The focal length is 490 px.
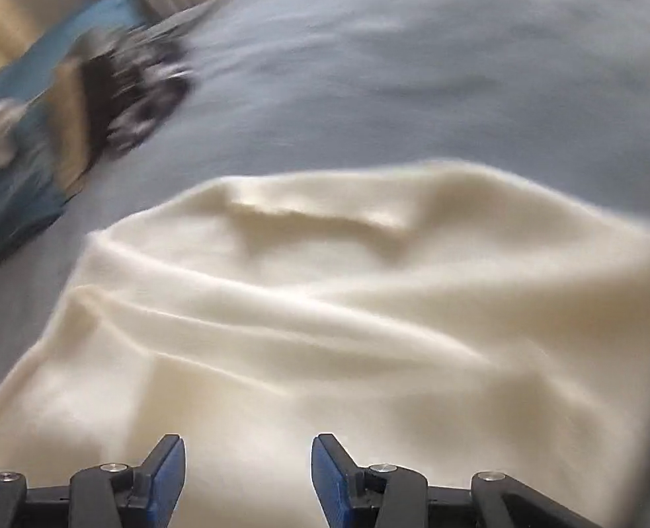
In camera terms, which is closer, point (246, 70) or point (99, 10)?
point (246, 70)

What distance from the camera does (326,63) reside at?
0.514 meters

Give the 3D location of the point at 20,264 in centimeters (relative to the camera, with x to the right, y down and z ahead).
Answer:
(-40.5, -1.0, 57.5)

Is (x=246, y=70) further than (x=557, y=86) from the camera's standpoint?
Yes

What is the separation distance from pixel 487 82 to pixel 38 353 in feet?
1.415

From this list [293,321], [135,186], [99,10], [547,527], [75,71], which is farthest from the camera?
[99,10]

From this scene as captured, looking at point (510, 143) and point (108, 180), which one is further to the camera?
point (108, 180)

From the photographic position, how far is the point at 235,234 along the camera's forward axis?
0.376 m

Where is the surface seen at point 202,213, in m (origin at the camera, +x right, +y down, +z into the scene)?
(-0.102, -0.044, 0.407)

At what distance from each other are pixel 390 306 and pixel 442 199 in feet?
0.255

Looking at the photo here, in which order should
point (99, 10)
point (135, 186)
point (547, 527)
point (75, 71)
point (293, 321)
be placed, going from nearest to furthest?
1. point (547, 527)
2. point (293, 321)
3. point (135, 186)
4. point (75, 71)
5. point (99, 10)

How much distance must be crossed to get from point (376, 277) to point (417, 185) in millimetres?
65

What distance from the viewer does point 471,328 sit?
0.247 metres

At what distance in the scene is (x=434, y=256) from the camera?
0.931 ft

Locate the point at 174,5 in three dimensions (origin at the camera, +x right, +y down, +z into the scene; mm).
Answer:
(-469, -896, 1465)

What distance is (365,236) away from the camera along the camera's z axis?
0.318 m

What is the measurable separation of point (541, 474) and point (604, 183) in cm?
18.5

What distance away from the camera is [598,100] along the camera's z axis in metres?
0.319

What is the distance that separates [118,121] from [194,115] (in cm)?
16.5

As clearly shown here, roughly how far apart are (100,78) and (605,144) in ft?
2.234

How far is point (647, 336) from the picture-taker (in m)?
0.202

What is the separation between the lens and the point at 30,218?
607 mm

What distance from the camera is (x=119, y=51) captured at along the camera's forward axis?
0.699 metres
